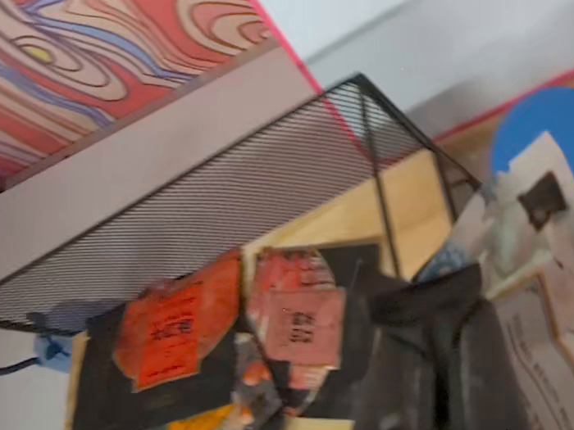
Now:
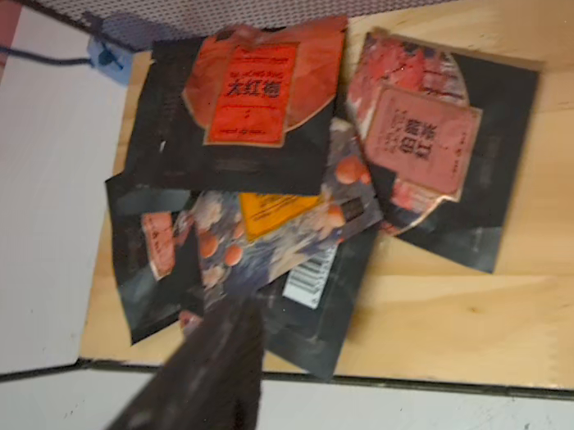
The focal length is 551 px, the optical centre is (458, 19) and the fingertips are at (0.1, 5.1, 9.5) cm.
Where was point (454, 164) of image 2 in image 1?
[331, 338]
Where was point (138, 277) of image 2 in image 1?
out of view
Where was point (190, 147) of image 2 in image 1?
[123, 399]
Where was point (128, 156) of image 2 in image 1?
out of view
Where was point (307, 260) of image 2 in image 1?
out of view
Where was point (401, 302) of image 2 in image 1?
out of view
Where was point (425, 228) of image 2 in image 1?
[319, 399]
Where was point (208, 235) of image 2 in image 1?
out of view
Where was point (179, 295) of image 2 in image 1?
out of view
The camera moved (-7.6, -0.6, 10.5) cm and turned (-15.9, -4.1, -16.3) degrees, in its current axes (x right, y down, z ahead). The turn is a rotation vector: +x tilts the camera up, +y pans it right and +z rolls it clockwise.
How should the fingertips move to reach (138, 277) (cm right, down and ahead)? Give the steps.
In image 1: out of view, so can't triangulate
Depth by eye: about 26.9 cm
Right of the camera: about -15.7 cm
Down from the camera: about 11.8 cm
Offset = (right, down, depth) - fingertips = (-15.7, 11.8, 26.9) - (0.1, 5.1, 9.5) = (-15.8, 6.7, 17.4) cm
Between the fingers? no
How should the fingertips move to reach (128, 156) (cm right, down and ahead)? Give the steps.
In image 1: out of view, so can't triangulate
Depth by eye: about 29.1 cm
Right of the camera: about -17.4 cm
Down from the camera: about 6.8 cm
Offset = (right, down, depth) - fingertips = (-17.4, 6.8, 29.1) - (0.1, 5.1, 9.5) = (-17.5, 1.7, 19.6) cm
Between the fingers? no
